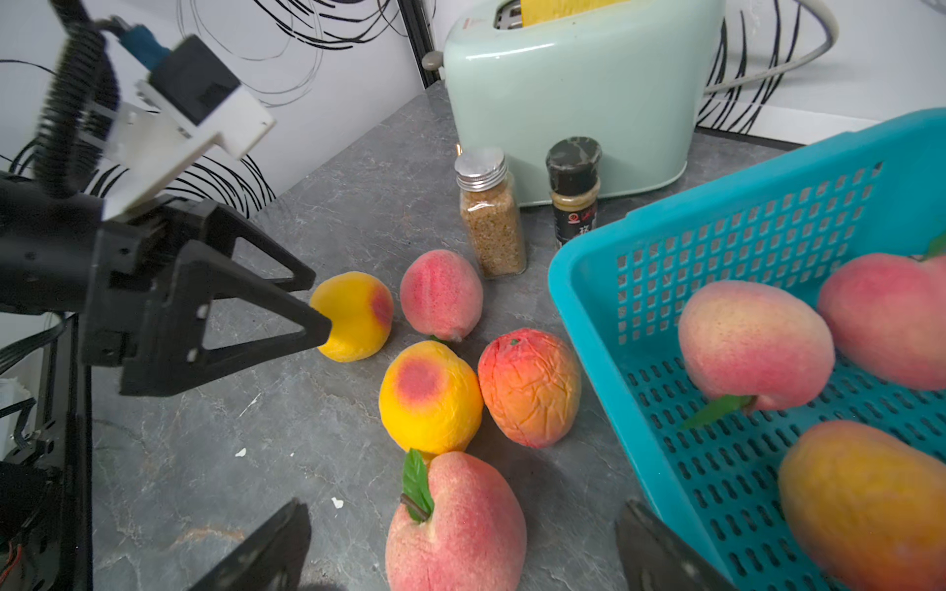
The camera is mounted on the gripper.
**Question:** If the pink peach @ (757, 347) were set centered on the ribbed metal lid @ (481, 163), would some of the ribbed metal lid @ (481, 163) still show around it when seen from above?
**Answer:** no

**Question:** If depth keying removed only the more distant of the ribbed metal lid @ (481, 163) and the pink peach @ (757, 347), would the pink peach @ (757, 347) stay in the picture?
**Answer:** yes

**Question:** Imagine arms parked at each side of the frame. Which arm, right or left, would need to stretch more to reach the pink peach @ (757, 347)?
**Answer:** left

**Question:** Seen from the camera, is the motion left or right when the hand shifts sideways from where the ribbed metal lid @ (481, 163) is to where the pink peach @ (757, 347) is?
**Answer:** right

**Question:** Which of the ribbed metal lid @ (481, 163) or the pink peach @ (757, 347) has the larger y coordinate if y increases upward in the image?
**Answer:** the ribbed metal lid

**Question:** A time-of-flight sensor at the camera times light round trips. Which gives the longer round trip: the ribbed metal lid @ (481, 163) or the pink peach @ (757, 347)?
**Answer:** the ribbed metal lid

